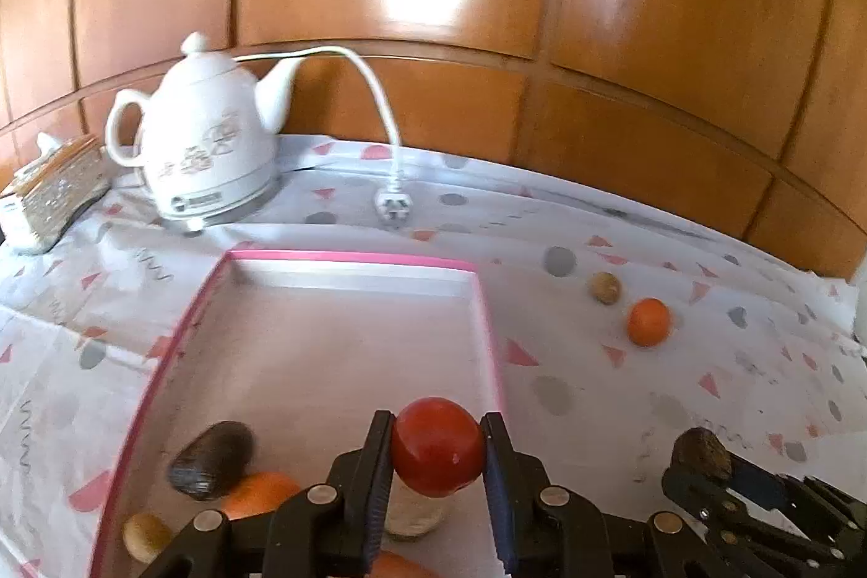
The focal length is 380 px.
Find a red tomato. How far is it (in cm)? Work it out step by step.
Location: (437, 442)
Endpoints: (398, 475), (472, 417)
Apparent span = √((472 − 398)² + (475 − 417)²) = 94 px
Physical span ≈ 2.7 cm
Depth = focal length × physical span / apparent span = 380 × 2.7 / 94 = 10.9 cm
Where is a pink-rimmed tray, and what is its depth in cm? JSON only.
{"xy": [292, 344], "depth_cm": 23.0}
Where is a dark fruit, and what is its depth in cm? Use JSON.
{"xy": [207, 470], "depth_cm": 13.2}
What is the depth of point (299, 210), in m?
0.349
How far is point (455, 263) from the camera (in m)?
0.262
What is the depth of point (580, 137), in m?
0.395
